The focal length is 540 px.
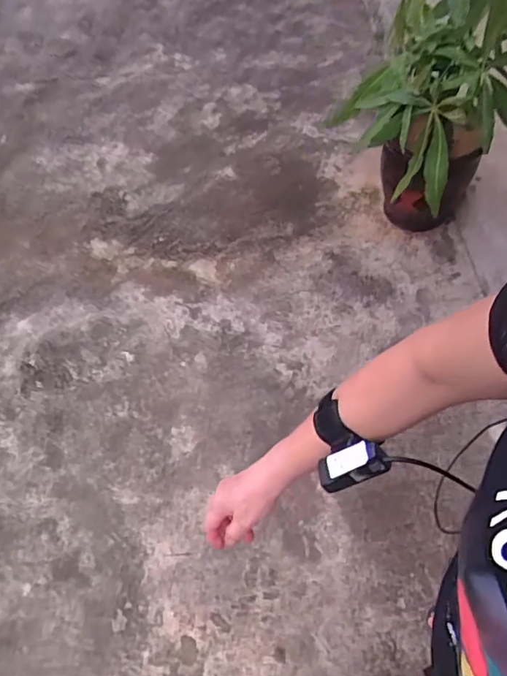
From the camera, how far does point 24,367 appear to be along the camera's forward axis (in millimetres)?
1778

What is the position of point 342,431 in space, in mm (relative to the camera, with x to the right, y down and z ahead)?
(93, 97, 553)

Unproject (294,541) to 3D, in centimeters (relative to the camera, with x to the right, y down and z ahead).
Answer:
(11.1, 55.9, 144.4)

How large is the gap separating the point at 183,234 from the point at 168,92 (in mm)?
905

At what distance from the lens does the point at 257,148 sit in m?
2.31

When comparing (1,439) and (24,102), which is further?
(24,102)

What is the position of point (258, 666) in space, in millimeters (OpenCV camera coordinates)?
(14, 805, 1278)

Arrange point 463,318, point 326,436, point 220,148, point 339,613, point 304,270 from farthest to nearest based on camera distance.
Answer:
point 220,148
point 304,270
point 339,613
point 326,436
point 463,318

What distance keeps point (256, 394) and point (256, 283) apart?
0.45m

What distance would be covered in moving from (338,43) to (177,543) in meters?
2.29

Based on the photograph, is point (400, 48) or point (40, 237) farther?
point (40, 237)

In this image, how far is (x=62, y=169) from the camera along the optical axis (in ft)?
7.69

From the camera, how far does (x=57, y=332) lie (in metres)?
1.84

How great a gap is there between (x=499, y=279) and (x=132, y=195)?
1.43 m

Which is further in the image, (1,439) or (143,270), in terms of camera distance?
(143,270)

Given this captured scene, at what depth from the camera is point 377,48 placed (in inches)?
100.97

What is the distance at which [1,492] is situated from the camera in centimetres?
155.3

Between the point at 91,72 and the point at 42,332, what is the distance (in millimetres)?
1435

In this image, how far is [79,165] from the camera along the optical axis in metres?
2.35

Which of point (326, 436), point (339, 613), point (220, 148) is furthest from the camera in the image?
point (220, 148)

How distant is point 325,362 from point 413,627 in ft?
2.62

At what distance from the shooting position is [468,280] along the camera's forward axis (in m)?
1.87

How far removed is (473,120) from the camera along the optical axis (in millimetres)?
1587
